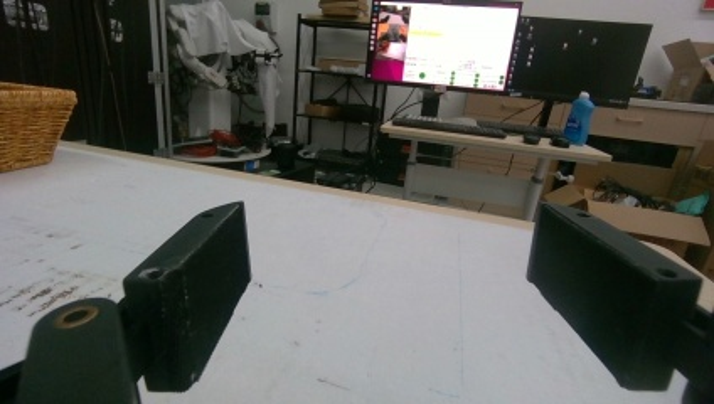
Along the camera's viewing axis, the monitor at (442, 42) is 5.0 ft out.
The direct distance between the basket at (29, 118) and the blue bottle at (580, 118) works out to 5.0 ft.
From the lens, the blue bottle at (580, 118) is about 4.4 ft away.
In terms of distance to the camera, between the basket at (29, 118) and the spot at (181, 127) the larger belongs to the spot at (181, 127).
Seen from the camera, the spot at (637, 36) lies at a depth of 4.5 ft.
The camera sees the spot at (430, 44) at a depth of 5.0 ft.
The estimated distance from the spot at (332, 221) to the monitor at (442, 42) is 4.6 ft.
